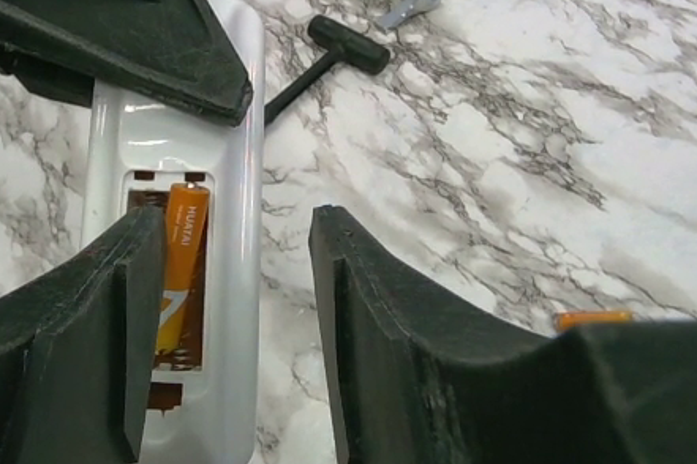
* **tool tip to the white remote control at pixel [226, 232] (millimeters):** 15
